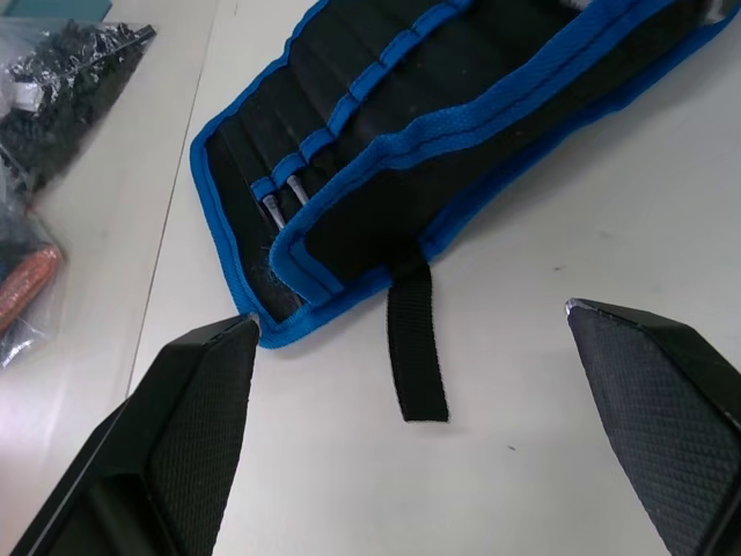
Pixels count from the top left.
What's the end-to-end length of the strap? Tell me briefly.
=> I'd guess 2.0 inches.
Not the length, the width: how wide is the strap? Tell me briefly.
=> roughly 0.6 inches
